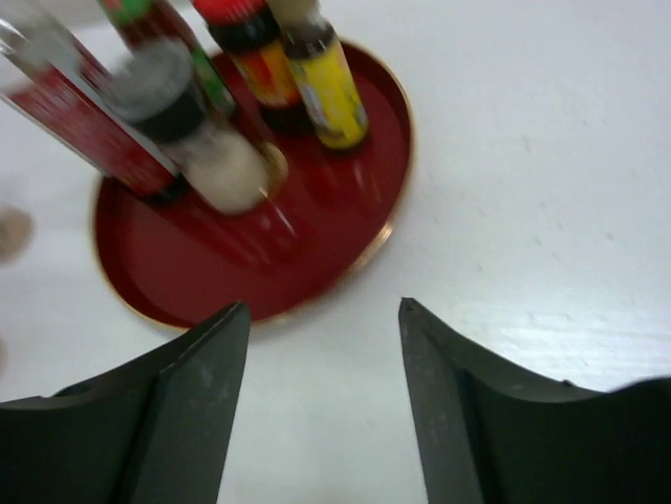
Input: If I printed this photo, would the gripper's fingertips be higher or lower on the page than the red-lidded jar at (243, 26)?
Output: The gripper's fingertips are lower in the photo.
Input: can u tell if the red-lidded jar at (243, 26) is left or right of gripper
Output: I'm going with left.
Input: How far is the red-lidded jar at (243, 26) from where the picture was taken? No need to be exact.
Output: The depth is 27cm.
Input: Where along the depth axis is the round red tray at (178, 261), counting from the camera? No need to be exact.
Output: Depth: 36cm.
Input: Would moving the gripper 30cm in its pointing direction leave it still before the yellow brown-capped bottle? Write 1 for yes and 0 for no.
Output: 0
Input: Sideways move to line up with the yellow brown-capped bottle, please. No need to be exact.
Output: 1cm left to line up with the yellow brown-capped bottle.
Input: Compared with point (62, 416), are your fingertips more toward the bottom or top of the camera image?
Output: The fingertips are nearer the top of the camera image than point (62, 416).
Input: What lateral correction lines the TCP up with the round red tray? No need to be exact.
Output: Should be 13cm left.
